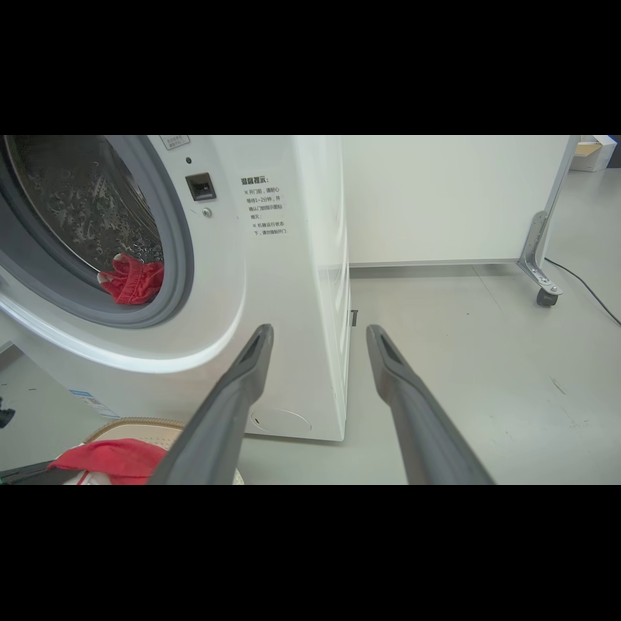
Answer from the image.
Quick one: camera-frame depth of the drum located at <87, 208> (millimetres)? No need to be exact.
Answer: ~470 millimetres
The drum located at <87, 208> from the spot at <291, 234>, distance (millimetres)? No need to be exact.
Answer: ~537 millimetres
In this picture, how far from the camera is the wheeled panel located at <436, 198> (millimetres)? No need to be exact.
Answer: ~663 millimetres
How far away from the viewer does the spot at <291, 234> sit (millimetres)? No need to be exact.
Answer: ~196 millimetres
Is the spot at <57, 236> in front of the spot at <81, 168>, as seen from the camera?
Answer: yes
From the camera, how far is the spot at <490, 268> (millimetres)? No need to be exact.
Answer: ~836 millimetres
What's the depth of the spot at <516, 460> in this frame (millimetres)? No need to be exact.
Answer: ~383 millimetres
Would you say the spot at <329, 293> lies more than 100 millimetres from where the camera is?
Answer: yes
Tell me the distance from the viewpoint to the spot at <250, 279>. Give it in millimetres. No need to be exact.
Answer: ~229 millimetres
